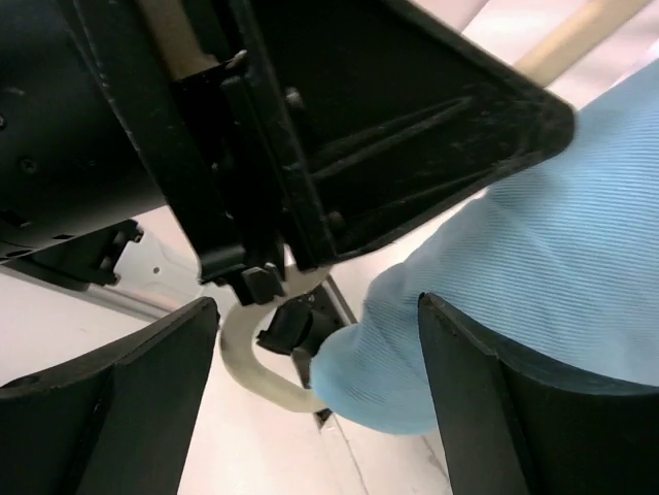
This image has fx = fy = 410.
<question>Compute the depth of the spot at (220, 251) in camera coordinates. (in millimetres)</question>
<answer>86 millimetres.</answer>
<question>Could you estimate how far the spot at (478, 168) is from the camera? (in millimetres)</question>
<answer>111 millimetres.</answer>
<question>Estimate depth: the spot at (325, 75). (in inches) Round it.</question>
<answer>4 inches.</answer>
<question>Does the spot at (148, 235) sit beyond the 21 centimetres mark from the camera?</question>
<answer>Yes.</answer>
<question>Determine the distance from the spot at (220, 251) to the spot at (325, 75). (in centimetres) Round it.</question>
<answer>5 centimetres.</answer>
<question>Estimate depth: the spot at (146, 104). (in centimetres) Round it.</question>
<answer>7 centimetres.</answer>
